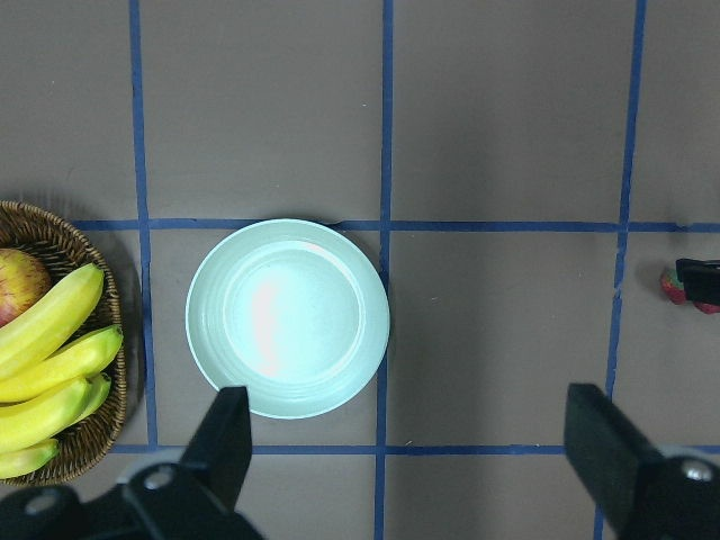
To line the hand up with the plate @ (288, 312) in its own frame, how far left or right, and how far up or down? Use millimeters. 100 left, 80 down
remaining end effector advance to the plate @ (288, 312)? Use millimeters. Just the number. 355
